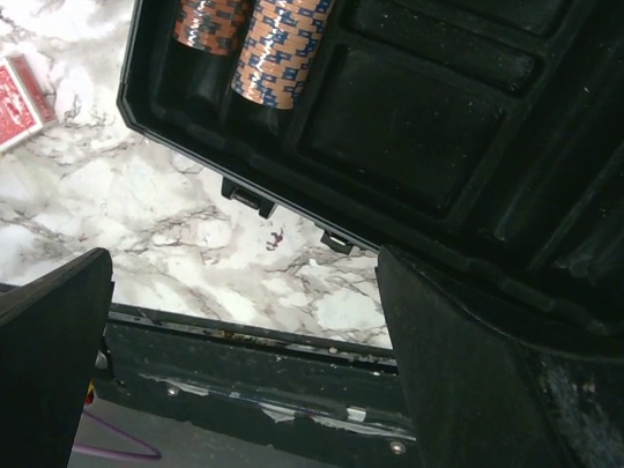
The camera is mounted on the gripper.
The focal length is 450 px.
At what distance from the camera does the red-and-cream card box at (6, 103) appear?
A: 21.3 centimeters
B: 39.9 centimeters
B: 39.9 centimeters
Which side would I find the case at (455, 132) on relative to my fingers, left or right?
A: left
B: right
B: right
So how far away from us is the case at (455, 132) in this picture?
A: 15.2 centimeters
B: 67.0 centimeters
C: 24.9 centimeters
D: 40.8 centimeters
C: 24.9 centimeters
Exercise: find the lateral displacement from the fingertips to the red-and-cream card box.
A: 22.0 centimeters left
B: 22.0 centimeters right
A: 22.0 centimeters left
